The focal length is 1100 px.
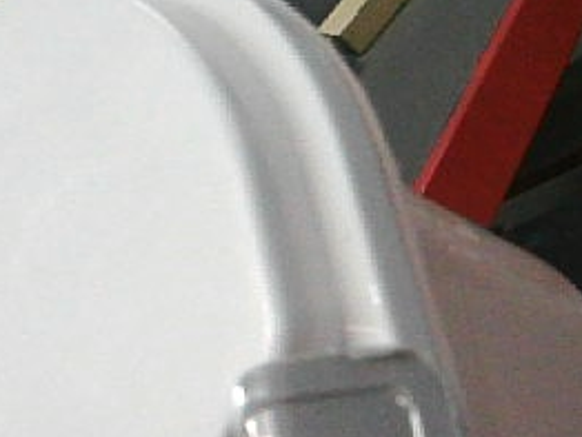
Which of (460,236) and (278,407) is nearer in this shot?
(278,407)

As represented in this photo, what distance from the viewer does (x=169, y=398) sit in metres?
0.12

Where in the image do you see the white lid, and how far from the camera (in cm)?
(3, 324), 15.1 cm

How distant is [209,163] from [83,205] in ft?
0.08

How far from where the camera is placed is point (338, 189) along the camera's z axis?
127 mm

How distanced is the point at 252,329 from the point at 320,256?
0.036 feet

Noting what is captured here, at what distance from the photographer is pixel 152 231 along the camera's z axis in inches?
5.27

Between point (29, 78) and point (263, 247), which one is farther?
point (29, 78)

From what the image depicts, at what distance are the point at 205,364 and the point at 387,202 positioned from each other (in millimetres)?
28

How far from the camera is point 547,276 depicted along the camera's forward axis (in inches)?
7.76

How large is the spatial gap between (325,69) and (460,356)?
1.65 inches

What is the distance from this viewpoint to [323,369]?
10.9 centimetres

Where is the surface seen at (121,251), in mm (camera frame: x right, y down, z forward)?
(-21, 4, 137)

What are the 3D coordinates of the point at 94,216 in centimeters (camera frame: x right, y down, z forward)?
(-2.5, 0.0, 14.3)

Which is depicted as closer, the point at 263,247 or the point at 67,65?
the point at 263,247

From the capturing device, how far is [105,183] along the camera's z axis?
144mm

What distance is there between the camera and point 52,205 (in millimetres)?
152

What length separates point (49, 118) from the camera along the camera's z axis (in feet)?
0.53
